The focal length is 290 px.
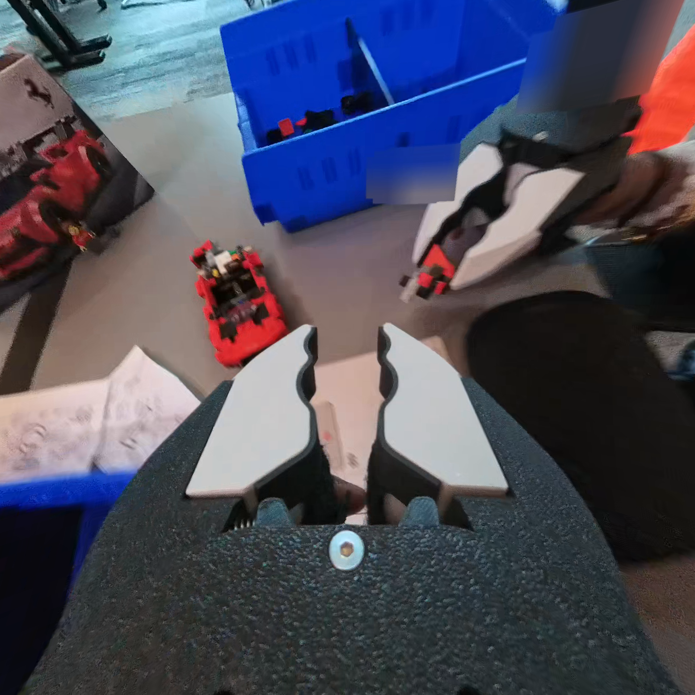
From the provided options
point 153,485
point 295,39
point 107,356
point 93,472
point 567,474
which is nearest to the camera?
point 153,485

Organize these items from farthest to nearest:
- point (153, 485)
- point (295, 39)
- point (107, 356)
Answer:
point (295, 39), point (107, 356), point (153, 485)

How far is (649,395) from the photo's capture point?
198mm

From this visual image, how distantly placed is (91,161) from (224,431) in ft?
1.393

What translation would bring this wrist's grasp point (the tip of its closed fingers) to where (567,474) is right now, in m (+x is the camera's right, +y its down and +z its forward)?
(0.144, 0.092, 0.046)

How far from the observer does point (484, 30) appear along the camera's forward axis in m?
0.314

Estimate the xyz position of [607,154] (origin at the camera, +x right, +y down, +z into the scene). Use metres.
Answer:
(0.149, -0.111, 0.167)

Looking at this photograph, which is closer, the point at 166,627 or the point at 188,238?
the point at 166,627

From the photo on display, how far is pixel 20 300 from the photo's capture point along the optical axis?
35.7 cm

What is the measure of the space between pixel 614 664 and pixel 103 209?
510mm

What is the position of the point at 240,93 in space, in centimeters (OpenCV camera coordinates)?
(-13.1, -30.9, 35.5)

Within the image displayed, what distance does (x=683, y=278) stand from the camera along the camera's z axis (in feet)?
0.889

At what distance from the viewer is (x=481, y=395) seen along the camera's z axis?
0.087 metres

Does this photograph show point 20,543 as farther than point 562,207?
Yes

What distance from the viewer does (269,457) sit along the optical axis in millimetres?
70

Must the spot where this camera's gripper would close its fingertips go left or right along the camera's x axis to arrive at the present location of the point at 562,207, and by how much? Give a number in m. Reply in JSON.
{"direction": "right", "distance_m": 0.125}

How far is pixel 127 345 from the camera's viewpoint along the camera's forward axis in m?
0.307

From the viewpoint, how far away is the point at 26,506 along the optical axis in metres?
0.203

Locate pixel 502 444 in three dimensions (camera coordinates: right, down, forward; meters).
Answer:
(0.038, 0.024, 0.072)

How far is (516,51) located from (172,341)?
1.456 feet

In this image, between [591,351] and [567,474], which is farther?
[591,351]

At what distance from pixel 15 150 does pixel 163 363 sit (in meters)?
0.251

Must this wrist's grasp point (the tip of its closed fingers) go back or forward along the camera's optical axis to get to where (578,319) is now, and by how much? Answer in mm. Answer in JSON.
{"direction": "forward", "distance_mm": 80}

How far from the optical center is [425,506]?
2.33 inches

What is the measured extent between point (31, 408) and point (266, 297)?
25.9cm

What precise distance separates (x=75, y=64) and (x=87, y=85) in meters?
0.328

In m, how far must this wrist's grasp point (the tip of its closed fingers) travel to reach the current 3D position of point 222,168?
0.374
